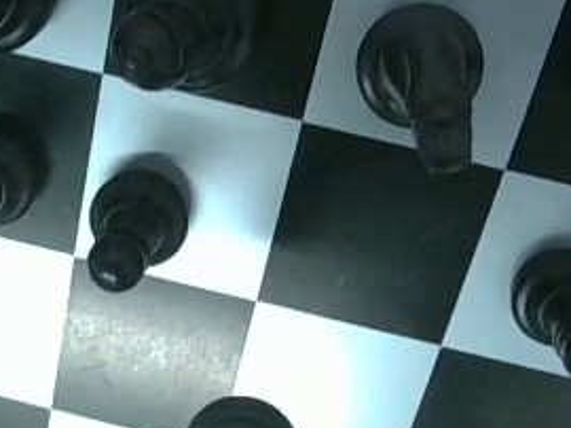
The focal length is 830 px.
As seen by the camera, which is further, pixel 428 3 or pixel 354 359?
pixel 354 359

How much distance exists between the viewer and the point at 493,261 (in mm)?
134

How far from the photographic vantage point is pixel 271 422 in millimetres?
105

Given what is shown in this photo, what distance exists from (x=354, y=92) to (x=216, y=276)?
0.123 ft

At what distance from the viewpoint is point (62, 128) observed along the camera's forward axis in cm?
13.0

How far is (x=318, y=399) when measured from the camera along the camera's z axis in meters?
0.14

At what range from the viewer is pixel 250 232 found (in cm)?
13.4

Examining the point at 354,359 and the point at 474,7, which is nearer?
the point at 474,7

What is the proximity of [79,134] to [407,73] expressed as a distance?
0.05 metres

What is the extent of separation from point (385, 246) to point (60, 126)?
5.5 centimetres

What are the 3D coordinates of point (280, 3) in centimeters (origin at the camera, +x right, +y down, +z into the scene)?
(-0.1, -3.0, 12.1)

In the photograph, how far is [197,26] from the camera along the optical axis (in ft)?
0.33

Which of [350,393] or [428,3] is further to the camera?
[350,393]

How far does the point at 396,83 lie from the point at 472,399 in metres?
0.06

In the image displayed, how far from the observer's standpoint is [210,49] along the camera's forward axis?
0.356ft

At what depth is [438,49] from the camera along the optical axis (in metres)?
0.10

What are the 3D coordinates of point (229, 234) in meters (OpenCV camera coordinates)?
(-0.009, 0.003, 0.134)

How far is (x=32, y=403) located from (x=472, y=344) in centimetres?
7.9

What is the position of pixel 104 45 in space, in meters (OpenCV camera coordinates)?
(-0.028, -0.026, 0.125)

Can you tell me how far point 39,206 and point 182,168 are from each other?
1.00 inches

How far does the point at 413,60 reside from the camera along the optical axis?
100mm
